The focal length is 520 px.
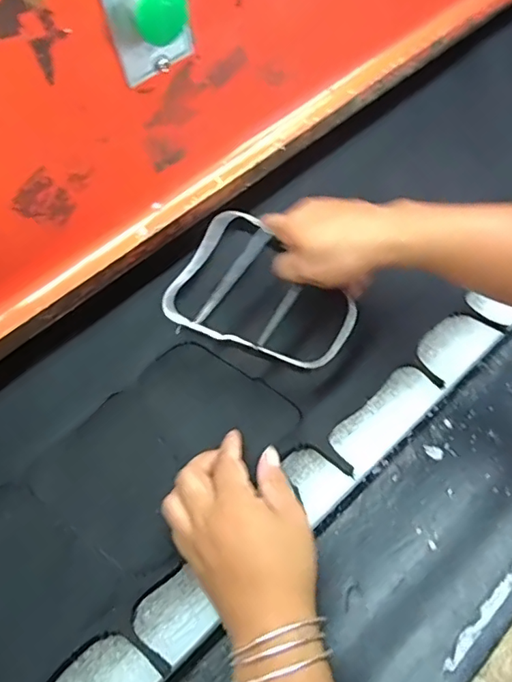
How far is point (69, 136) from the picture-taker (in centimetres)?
37.9

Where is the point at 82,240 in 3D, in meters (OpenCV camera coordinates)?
(-0.178, -0.104, 0.528)

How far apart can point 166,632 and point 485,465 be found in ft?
0.956

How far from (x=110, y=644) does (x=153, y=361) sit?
0.720 ft

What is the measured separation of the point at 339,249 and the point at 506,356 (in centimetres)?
23.0

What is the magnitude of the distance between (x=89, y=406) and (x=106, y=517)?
0.099 meters

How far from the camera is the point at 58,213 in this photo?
41.6 cm

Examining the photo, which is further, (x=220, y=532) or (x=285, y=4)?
(x=285, y=4)

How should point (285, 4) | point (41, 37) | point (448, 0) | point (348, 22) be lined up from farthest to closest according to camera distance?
point (448, 0)
point (348, 22)
point (285, 4)
point (41, 37)

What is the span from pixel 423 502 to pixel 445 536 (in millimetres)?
30

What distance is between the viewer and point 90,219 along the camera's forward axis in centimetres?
51.0

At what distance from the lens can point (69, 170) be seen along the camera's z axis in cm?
39.8

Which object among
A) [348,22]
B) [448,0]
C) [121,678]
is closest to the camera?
[121,678]

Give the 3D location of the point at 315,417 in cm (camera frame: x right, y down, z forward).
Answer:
(5.2, 6.5, 45.8)

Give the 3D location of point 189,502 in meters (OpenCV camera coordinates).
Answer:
(-0.048, 0.114, 0.382)

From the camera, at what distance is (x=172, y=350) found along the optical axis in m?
0.489

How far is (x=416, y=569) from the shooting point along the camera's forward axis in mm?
429

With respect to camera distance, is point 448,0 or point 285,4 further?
point 448,0

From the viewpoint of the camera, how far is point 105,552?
41.7 cm

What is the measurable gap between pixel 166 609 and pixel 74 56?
40.0cm

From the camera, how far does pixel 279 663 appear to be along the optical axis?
0.318m

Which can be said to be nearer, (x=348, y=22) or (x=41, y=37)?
(x=41, y=37)

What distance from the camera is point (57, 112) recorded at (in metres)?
0.358
